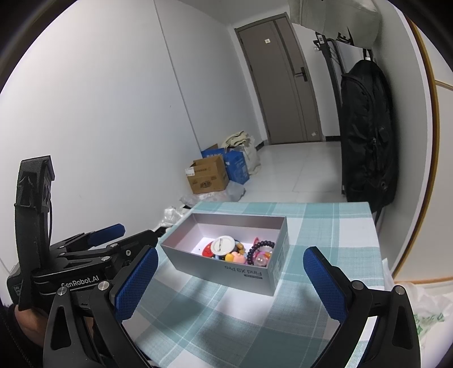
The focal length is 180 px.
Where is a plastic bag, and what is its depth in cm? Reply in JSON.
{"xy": [233, 192], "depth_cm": 127.7}
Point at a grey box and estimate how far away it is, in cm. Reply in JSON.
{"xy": [194, 233], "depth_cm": 33.2}
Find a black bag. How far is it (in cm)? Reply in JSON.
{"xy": [367, 124], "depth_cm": 29.6}
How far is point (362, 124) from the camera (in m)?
0.308
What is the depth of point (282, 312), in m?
0.171
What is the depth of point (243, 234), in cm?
29.6
